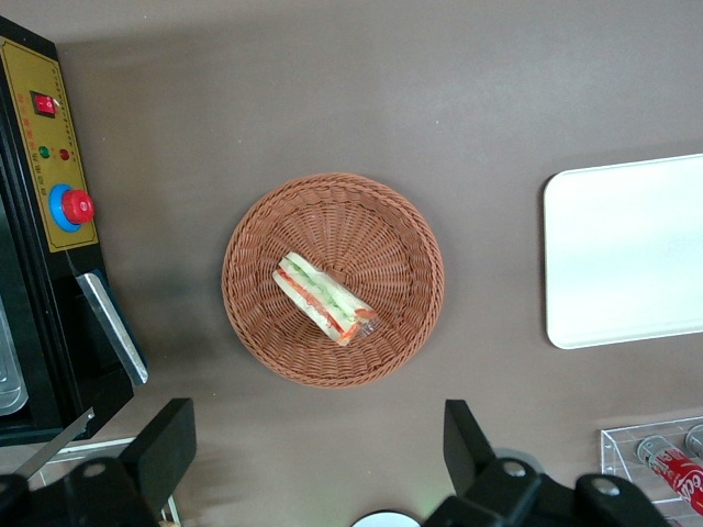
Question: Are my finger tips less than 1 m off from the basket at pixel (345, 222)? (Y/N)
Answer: Y

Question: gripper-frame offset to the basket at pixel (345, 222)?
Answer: 0.002 m to the right, then 0.045 m up, then 0.436 m forward

